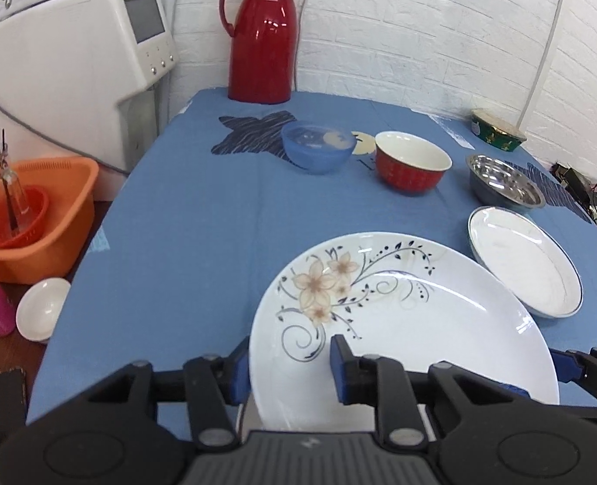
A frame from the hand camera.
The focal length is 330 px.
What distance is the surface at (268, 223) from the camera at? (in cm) 34
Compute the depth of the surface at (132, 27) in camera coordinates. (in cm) 43
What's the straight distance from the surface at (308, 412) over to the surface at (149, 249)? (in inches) 9
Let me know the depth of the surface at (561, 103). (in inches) 28
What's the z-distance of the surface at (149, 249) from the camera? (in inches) 12
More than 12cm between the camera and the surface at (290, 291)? Yes
